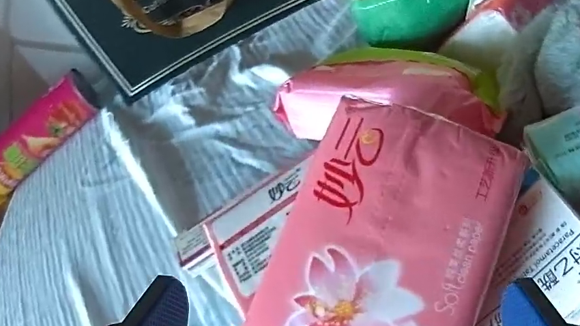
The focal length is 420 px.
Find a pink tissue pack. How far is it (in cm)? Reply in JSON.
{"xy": [367, 301], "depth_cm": 14.4}
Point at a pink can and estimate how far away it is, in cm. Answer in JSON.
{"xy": [56, 116], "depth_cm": 40.8}
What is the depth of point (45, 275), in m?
0.33
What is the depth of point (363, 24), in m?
0.29
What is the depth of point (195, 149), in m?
0.36
